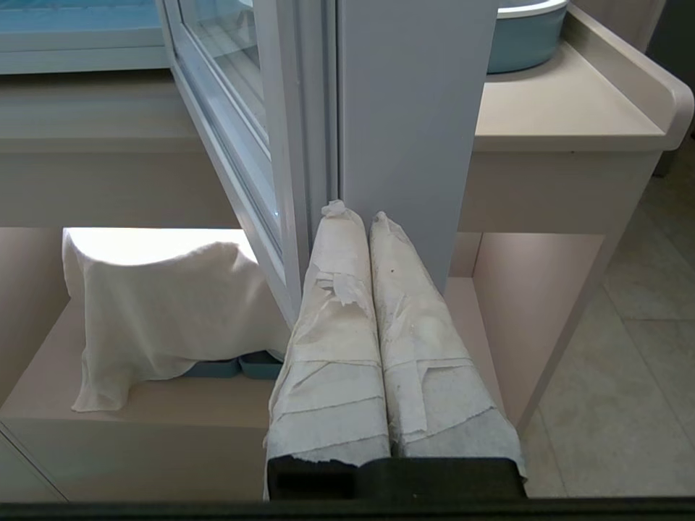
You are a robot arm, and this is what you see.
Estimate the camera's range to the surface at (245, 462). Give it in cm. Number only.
80.4

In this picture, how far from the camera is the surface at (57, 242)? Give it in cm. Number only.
87.3

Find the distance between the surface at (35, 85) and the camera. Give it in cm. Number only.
46.1

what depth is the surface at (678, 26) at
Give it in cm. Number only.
177.5

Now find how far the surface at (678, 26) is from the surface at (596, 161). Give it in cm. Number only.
187.8

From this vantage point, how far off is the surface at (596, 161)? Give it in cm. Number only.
40.0

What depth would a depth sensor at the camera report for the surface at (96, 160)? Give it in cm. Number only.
40.0

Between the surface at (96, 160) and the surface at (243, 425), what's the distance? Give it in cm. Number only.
48.1

